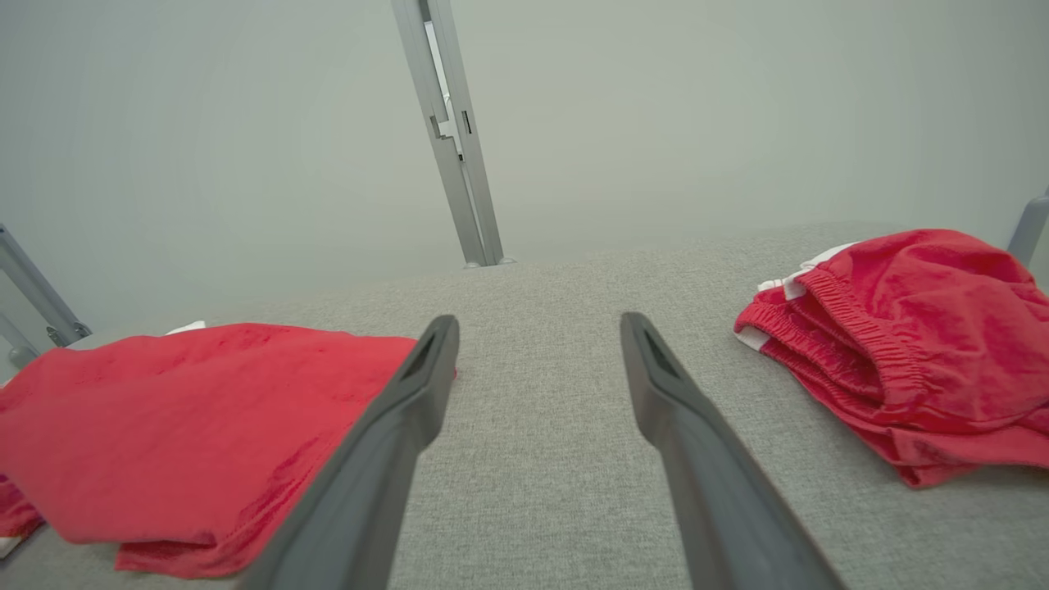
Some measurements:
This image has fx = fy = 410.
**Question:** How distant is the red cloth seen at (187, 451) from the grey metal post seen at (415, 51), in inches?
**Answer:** Approx. 23.2 inches.

